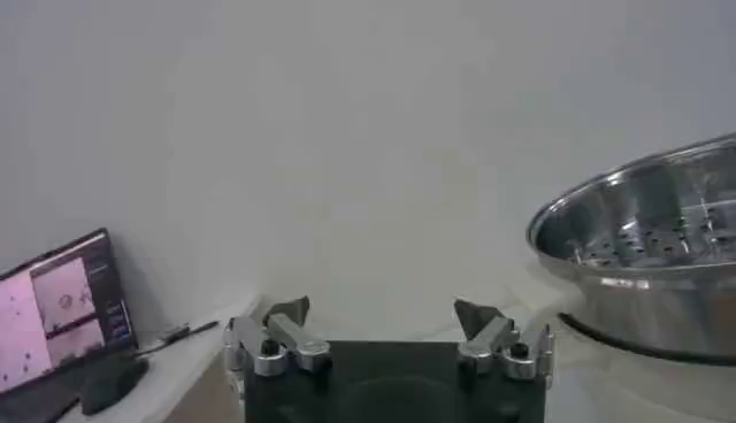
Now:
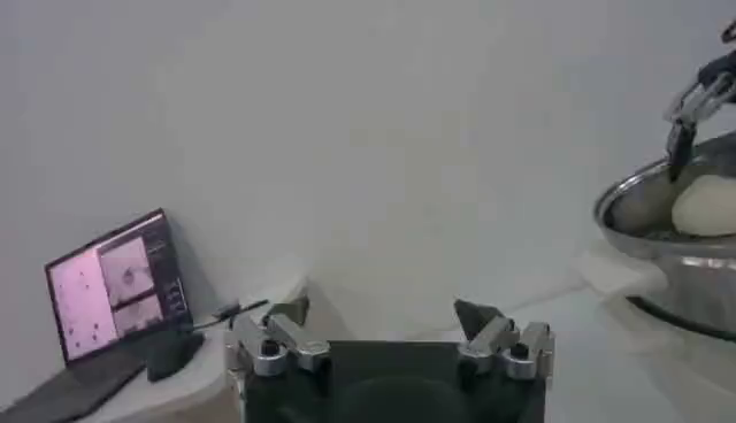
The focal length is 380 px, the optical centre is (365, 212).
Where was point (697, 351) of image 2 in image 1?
[614, 363]
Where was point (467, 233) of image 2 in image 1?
[418, 250]
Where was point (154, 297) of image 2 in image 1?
[95, 321]
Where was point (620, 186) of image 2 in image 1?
[550, 208]
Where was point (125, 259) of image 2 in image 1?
[63, 281]
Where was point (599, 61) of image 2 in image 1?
[536, 87]
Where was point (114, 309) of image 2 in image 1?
[48, 337]
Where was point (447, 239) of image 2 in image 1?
[400, 256]
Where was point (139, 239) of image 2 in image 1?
[79, 260]
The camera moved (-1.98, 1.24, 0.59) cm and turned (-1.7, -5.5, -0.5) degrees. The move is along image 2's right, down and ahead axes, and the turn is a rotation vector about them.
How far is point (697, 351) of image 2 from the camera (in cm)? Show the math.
Match in image 1: (614, 363)
Lens distortion: small
Without the rotation = (614, 363) rotated by (1.7, 5.5, 0.5) degrees = (665, 363)
Parallax in x = 665 - 697 = -32 px
Pixels from centre = 665 - 365 = 300 px
Depth = (focal length * move right - pixels from centre * move ahead) / parallax = (380 * (-1.98) - 300 * 0.59) / (-32) = (-752.4 - 177) / (-32) = -929.4 / (-32) = 29.0 cm
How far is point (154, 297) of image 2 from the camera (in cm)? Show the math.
Match in image 1: (95, 321)
Lens distortion: small
Without the rotation = (95, 321) rotated by (1.7, 5.5, 0.5) degrees = (147, 301)
Parallax in x = 147 - 154 = -7 px, too small to triangulate
Depth by eye ≈ 82.8 cm
